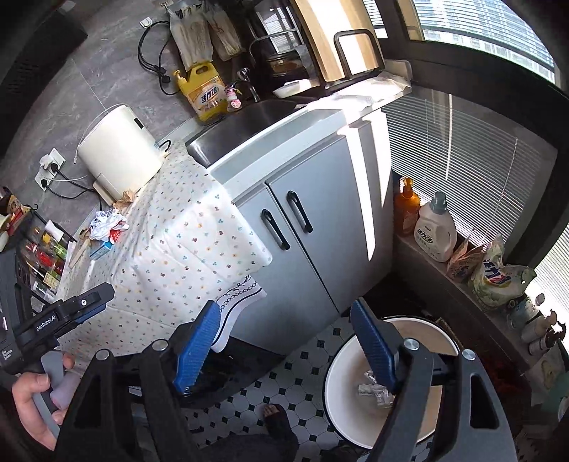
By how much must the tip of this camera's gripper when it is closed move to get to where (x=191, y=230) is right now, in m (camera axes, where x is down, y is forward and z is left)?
(-0.058, 0.200, 0.149)

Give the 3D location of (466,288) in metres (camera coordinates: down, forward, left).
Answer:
(0.147, 0.525, -0.603)

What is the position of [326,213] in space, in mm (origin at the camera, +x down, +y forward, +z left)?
(-69, 498, -97)

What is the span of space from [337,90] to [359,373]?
0.624 meters

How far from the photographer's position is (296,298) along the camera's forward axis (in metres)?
0.661

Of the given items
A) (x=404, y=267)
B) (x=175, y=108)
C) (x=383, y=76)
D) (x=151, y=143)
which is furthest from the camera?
(x=404, y=267)

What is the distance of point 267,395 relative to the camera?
2.998ft

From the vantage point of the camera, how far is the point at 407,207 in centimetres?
63.0

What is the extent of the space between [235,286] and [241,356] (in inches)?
16.58

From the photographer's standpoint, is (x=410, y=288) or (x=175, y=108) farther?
(x=410, y=288)

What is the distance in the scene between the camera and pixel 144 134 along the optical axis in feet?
1.609

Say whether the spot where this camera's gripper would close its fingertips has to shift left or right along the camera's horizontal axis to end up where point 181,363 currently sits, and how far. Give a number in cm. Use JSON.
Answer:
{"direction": "left", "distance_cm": 3.8}

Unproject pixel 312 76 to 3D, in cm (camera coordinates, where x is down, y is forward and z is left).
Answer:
(-37.3, 37.9, -6.2)

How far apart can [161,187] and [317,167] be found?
33.2cm

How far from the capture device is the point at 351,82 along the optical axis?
38.7cm

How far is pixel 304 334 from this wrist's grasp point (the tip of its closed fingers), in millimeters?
854

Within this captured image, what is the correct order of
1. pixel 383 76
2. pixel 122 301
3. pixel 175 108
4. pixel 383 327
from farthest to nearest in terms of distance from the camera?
pixel 175 108, pixel 383 76, pixel 122 301, pixel 383 327

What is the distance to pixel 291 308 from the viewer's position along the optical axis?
2.235 feet

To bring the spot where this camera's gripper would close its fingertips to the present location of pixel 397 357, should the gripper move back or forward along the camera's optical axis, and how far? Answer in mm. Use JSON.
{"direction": "back", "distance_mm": 64}

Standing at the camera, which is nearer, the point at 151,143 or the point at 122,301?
the point at 122,301

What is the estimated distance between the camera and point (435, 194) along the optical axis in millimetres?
506

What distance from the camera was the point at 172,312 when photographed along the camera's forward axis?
0.376 metres

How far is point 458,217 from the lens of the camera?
1.758 ft

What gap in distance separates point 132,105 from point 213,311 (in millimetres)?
859

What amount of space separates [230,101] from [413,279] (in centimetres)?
94.4

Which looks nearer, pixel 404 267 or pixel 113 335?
pixel 113 335

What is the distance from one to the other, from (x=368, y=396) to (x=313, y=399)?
0.563 metres
